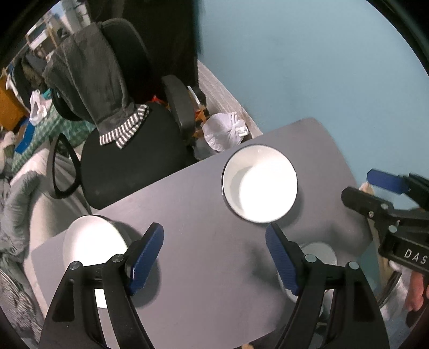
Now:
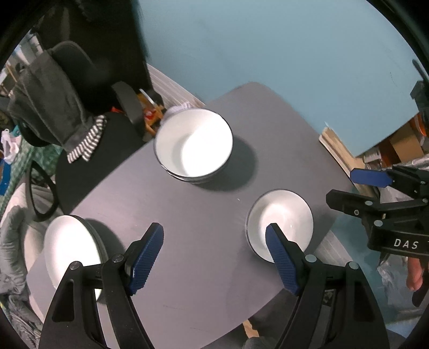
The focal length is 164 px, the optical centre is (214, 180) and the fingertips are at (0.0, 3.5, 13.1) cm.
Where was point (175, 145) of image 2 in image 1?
[236, 175]
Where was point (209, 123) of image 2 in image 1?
[274, 162]
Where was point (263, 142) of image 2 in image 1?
[311, 186]
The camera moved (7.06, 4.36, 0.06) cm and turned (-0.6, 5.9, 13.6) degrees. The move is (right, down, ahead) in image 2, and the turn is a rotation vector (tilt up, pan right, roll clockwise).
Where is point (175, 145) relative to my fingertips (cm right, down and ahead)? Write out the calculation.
Same point in image 1: (236, 175)
Lens distortion: small
With the camera's turn undone = (236, 175) rotated by (0.6, -5.9, -13.6) degrees = (217, 170)
Parallax in x = 217 - 175 = 42 px
Pixels from centre = 217 - 214 = 3 px
Depth = (focal length · move right - pixels from centre · move ahead) / parallax = (164 · 7.06 - 3 · 0.06) / 42 = (1157.84 - 0.18) / 42 = 1157.66 / 42 = 27.6 cm
Right of the camera ≈ -6.8 cm
Down from the camera ≈ -6.1 cm
Offset = (right, down, depth) - fingertips = (-6.8, -6.1, 27.6) - (0.0, 3.5, 13.1) = (-6.8, -9.6, 14.5) cm
If I closed now, would that point be between the fingertips? no
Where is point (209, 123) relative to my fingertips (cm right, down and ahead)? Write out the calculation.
Same point in image 1: (274, 162)
Lens distortion: too large to triangulate
Depth ≈ 26.0 cm
Right of the camera ≈ -0.9 cm
Down from the camera ≈ -9.4 cm
Offset = (right, down, depth) - fingertips = (-0.9, -9.4, 26.0) - (0.0, 3.5, 13.1) = (-0.9, -12.9, 12.9) cm
If I closed now, would that point be between the fingertips? no
